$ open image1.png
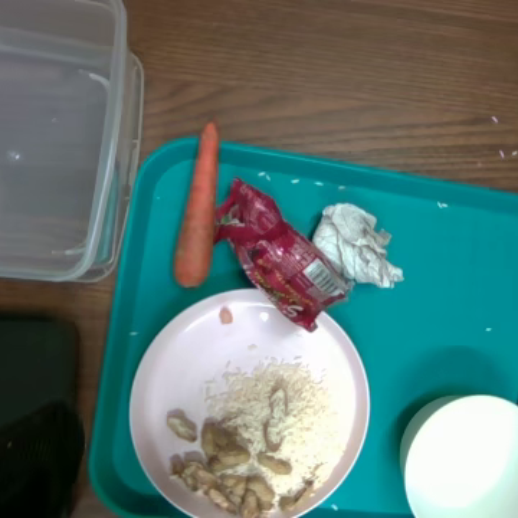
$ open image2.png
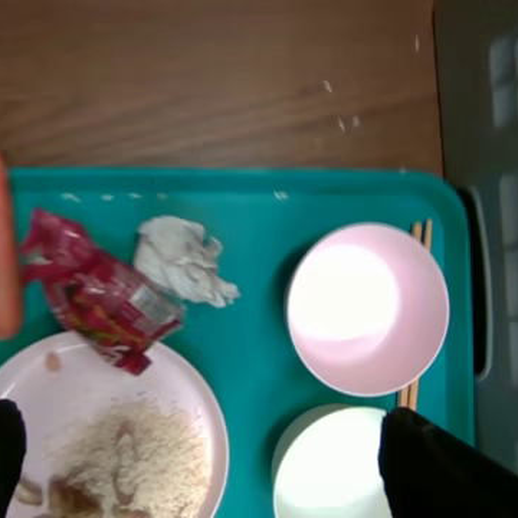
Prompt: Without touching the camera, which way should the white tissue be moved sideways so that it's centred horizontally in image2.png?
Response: right

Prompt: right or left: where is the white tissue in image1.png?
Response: right

